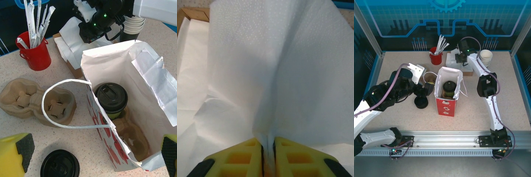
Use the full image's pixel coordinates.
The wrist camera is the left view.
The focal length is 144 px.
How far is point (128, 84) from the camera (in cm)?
38.3
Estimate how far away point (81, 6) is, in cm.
43.3
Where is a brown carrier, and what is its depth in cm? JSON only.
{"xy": [135, 136], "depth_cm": 40.7}
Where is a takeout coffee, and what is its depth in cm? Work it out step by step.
Pixel: (111, 96)
Edge pixels: (103, 83), (122, 111)
Size in pixels = √((122 - 103)² + (111 - 83)²) = 34 px
True size ≈ 8.4 cm
Depth = focal length · true size / size in pixels = 144 · 8.4 / 34 = 35.6 cm
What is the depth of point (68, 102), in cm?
43.3
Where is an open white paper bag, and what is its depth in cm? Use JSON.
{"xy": [153, 92], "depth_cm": 27.2}
